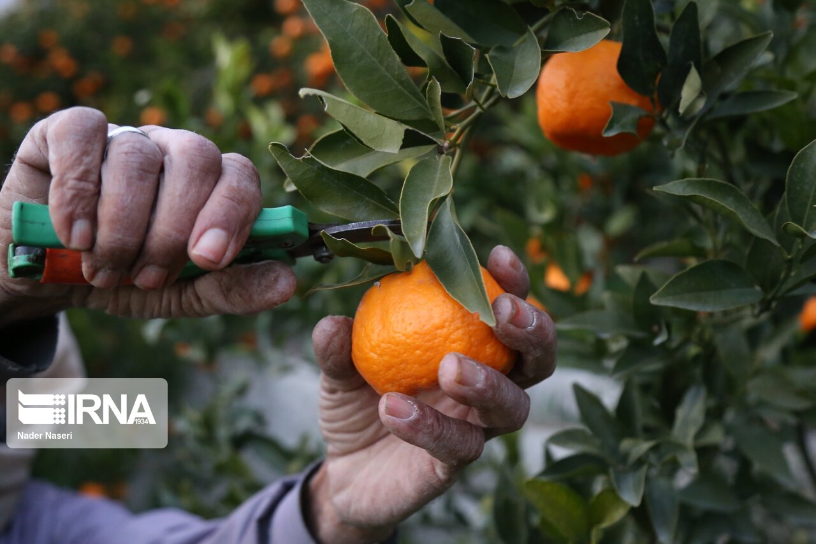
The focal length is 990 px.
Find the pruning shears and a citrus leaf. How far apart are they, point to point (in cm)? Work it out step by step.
Pruning shears: pixel (259, 244), depth ≈ 45.4 cm
Citrus leaf: pixel (358, 154), depth ≈ 47.6 cm
Gap across the image ≈ 6.2 cm
Depth gap = 47.6 - 45.4 = 2.2 cm
Distance = √(gap across the image² + depth gap²) = √(6.2² + 2.2²) = 6.6 cm
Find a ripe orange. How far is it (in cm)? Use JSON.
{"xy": [419, 331], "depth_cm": 43.1}
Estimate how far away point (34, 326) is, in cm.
58.3
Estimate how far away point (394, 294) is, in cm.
44.2
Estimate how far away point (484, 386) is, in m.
0.422
